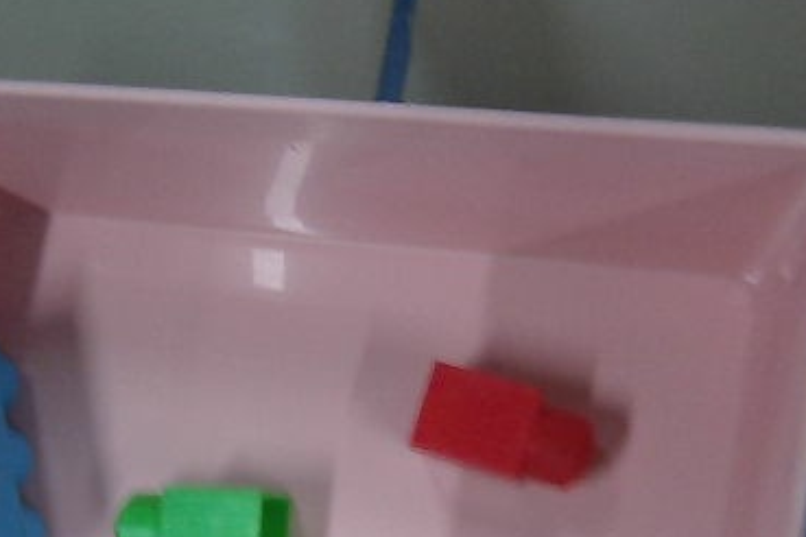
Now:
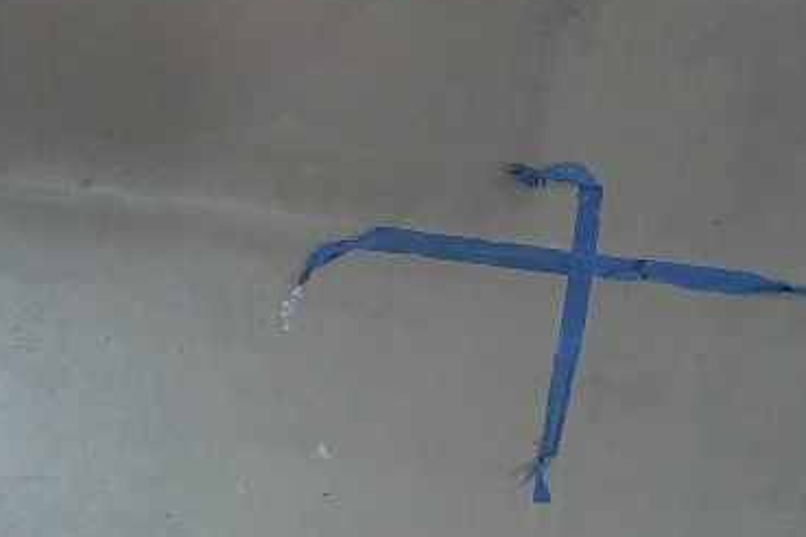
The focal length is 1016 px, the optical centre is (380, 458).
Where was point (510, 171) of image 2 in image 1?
out of view
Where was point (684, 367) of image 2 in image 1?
out of view
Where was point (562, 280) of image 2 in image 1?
out of view
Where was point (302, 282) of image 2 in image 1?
out of view
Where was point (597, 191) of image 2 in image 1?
out of view
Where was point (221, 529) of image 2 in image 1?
out of view
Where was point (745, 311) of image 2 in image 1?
out of view
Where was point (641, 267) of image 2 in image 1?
out of view
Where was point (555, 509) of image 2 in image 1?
out of view
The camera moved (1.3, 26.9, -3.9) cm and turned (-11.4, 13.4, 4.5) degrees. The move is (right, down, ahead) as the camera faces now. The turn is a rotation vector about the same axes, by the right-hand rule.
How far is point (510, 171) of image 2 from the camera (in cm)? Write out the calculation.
Same point in image 1: out of view, so can't triangulate
Estimated depth ~ 42.0 cm
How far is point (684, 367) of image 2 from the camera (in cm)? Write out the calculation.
Same point in image 1: out of view, so can't triangulate
Estimated depth ~ 43.0 cm
